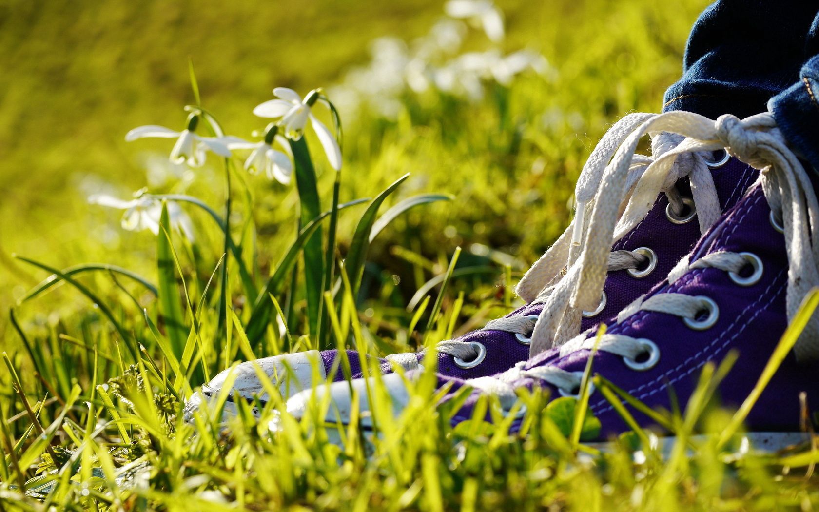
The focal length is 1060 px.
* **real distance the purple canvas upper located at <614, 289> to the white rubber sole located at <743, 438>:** 9.2 cm
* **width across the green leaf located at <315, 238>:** 0.9 cm
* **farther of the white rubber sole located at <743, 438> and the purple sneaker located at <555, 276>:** The purple sneaker
